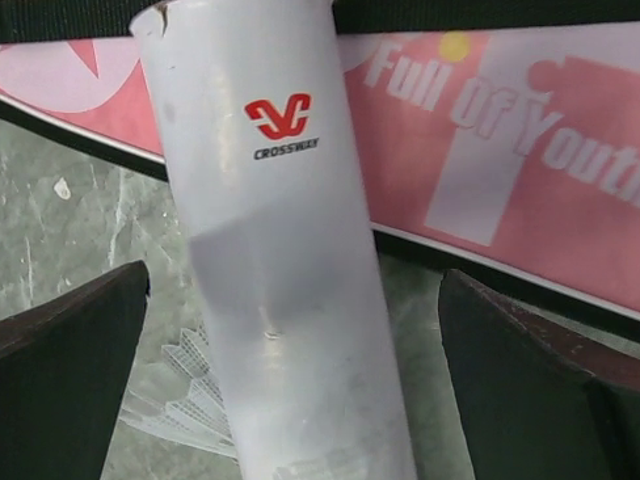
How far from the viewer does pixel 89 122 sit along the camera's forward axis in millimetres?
218

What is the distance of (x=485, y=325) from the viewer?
0.361 feet

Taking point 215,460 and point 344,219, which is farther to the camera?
point 215,460

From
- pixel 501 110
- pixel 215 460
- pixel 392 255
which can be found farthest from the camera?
pixel 215 460

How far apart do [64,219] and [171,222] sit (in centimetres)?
5.8

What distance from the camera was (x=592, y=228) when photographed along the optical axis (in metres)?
0.19

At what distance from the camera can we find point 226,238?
158mm

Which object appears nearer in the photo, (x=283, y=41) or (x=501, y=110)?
(x=283, y=41)

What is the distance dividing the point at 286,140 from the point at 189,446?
0.19 metres

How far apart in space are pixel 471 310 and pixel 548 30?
11.3 centimetres

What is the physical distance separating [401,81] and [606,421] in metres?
0.15

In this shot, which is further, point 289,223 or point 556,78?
point 556,78

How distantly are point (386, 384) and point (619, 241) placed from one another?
100 mm

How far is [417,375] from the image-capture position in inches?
9.53

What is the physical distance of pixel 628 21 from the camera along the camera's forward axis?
0.17 m

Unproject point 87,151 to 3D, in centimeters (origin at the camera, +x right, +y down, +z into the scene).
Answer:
(-10.4, -4.0, 22.6)

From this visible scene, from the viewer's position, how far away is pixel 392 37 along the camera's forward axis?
0.622 ft

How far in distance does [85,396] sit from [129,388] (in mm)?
171

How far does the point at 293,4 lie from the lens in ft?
0.48

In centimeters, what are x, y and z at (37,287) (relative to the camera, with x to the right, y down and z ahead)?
(-14.8, 2.5, 26.7)

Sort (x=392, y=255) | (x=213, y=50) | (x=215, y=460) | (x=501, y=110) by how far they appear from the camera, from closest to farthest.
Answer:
1. (x=213, y=50)
2. (x=501, y=110)
3. (x=392, y=255)
4. (x=215, y=460)

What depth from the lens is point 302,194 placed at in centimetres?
15.5

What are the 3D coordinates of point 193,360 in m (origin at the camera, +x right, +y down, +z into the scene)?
(-0.064, 0.060, 0.260)
